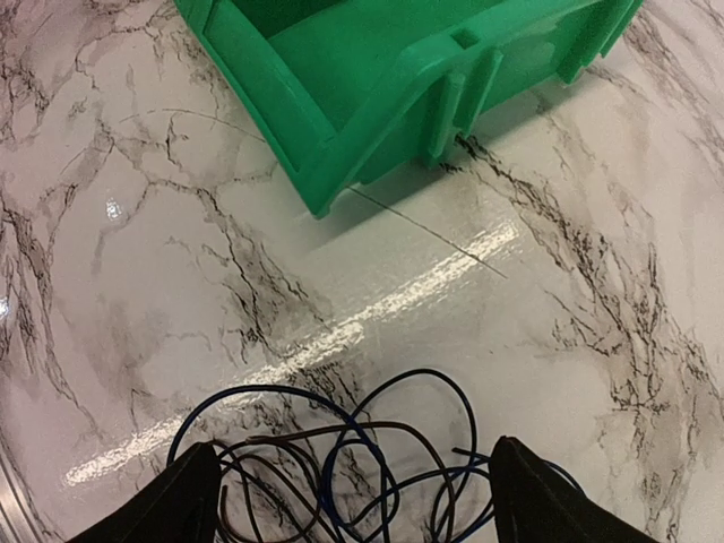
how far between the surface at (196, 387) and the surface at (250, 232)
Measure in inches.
~2.8 inches
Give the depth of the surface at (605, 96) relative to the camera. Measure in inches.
~6.4 inches
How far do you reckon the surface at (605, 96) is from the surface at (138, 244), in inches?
~9.8 inches
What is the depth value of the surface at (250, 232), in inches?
~6.4 inches
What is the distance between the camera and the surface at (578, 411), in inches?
~5.4 inches
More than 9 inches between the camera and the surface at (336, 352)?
No
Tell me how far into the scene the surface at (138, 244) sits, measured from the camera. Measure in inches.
~6.6 inches
